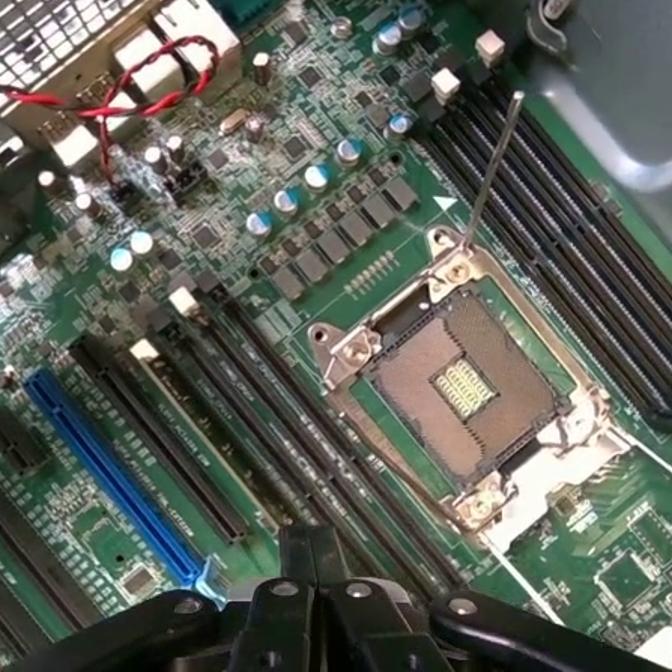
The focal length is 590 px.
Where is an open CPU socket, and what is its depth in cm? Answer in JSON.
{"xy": [466, 387], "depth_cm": 21.4}
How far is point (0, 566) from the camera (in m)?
0.21
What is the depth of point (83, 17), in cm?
16.9
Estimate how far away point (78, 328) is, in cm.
21.5
